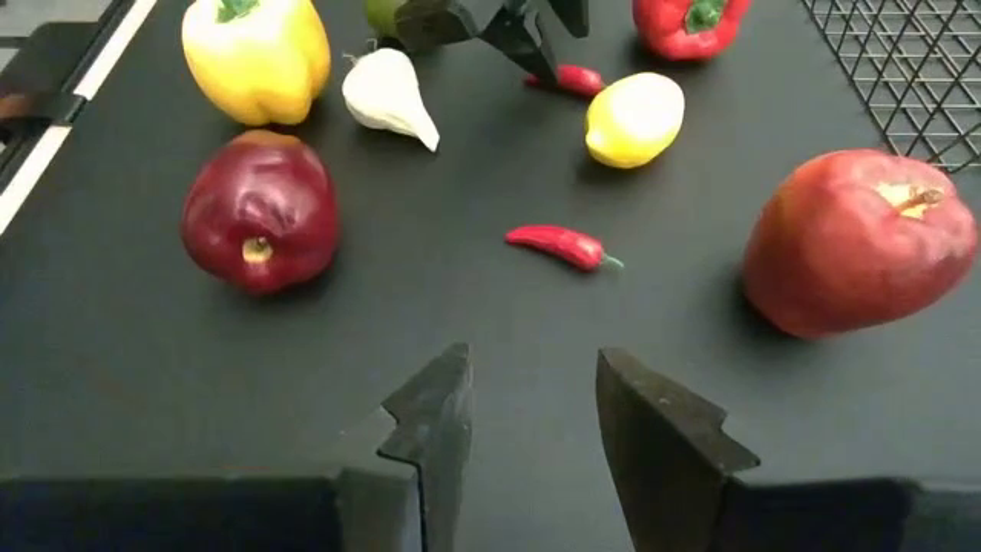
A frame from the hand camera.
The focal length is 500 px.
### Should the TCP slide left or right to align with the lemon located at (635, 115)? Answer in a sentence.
With the gripper as reference, the lemon located at (635, 115) sits to the right.

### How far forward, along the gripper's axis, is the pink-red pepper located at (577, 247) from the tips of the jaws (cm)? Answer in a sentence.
For the fingertips to be even with the pink-red pepper located at (577, 247), the arm must advance 15.8 cm.

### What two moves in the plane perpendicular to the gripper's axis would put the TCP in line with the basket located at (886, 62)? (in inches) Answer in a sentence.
The alignment correction needed for the basket located at (886, 62) in the gripper's frame is 10.4 in right and 3.0 in up.

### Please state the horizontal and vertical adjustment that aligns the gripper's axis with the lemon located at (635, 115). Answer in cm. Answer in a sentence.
In the gripper frame, pointing the fingers straight at the lemon located at (635, 115) calls for a shift of 6.8 cm right and 4.3 cm up.

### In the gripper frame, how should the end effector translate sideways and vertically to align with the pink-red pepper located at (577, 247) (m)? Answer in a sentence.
In gripper coordinates, pointing the fingers straight at the pink-red pepper located at (577, 247) calls for a shift of 0.033 m right and 0.022 m down.

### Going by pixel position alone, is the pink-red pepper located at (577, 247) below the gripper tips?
No.

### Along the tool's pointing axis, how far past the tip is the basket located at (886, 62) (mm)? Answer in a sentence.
Only counting the approach direction, the basket located at (886, 62) is forward of the fingertip plane by 283 mm.

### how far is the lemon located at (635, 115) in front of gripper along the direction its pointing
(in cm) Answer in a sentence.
The gripper's remaining advance to be level with the lemon located at (635, 115) is 19.6 cm.

